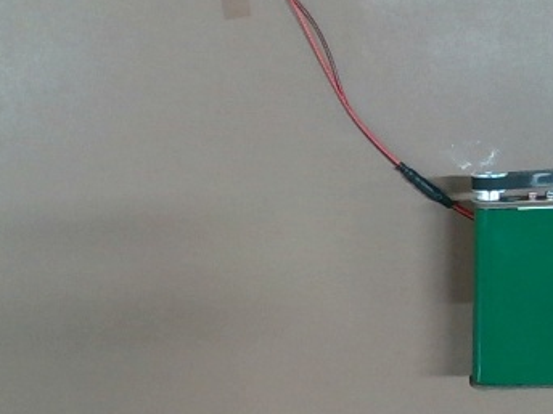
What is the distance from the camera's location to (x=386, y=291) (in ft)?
1.883

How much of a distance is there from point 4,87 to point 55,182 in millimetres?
96

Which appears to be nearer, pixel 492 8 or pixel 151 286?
pixel 492 8

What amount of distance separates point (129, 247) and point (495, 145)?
345 millimetres

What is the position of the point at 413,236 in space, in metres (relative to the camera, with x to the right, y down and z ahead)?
(0.124, 0.027, 0.564)

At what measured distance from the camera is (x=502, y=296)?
49.9cm

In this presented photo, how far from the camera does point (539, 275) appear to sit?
49.3 cm

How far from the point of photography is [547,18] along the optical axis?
52.6 centimetres

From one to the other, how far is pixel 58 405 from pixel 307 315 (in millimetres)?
268

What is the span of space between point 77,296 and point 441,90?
386 mm

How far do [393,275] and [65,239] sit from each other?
1.014ft

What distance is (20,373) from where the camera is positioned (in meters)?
0.613

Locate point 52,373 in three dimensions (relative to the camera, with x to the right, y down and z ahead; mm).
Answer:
(-223, 165, 611)

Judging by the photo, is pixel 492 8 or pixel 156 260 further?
pixel 156 260

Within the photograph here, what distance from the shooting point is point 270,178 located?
56.5 centimetres

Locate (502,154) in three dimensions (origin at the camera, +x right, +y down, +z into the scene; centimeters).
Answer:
(19.8, -4.5, 54.6)

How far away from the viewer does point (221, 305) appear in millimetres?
588

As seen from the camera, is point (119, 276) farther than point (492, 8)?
Yes

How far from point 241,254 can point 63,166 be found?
18.4 cm

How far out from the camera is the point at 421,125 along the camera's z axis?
54.8 centimetres

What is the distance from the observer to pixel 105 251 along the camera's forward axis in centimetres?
58.7
